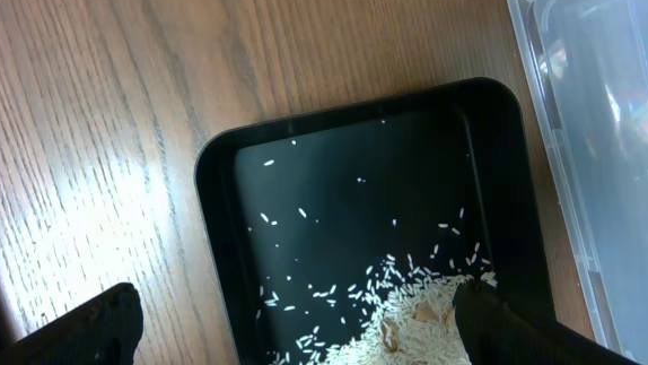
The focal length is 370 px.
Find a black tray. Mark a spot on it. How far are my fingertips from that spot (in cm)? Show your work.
Where the fingertips would meet: pixel (293, 301), depth ≈ 9.5 cm
Black tray: pixel (432, 144), depth ≈ 24.2 cm
Ahead = object depth − fingertip depth = 24.2 − 9.5 = 14.7 cm
Right of the fingertips ≈ 9.1 cm
Down from the fingertips ≈ -5.2 cm
Distance = √(ahead² + right² + down²) = √(14.7² + 9.1² + (-5.2)²) = 18.1 cm
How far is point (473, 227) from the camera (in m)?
0.248
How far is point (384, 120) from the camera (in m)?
0.238
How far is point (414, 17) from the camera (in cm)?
24.1
